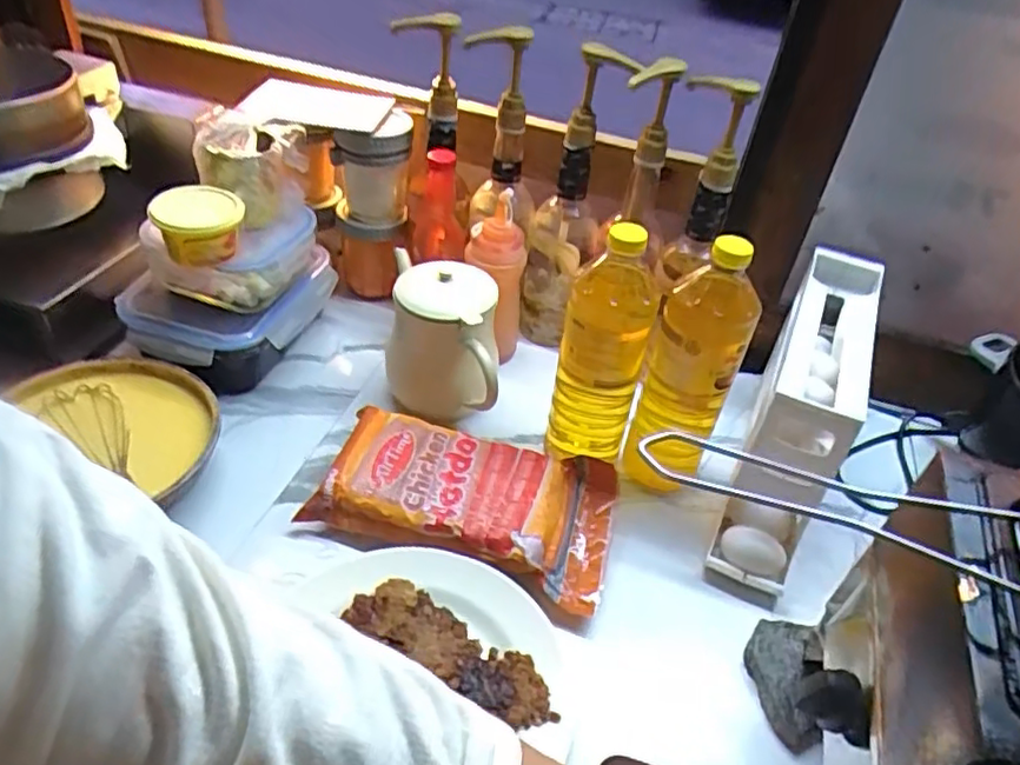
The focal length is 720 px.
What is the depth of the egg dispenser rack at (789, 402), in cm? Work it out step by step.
Edges: (857, 257), (753, 590)
True span ≈ 33.8 cm
Apparent span = √((857 − 753)² + (590 − 257)²) = 349 px
Distance = focal length × true span ÷ apparent span = 720 × 33.8 ÷ 349 = 69.7 cm
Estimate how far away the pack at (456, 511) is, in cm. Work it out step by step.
Edges: (335, 456), (608, 550)
True span ≈ 26.4 cm
Apparent span = √((608 − 335)² + (550 − 456)²) = 289 px
Distance = focal length × true span ÷ apparent span = 720 × 26.4 ÷ 289 = 65.8 cm
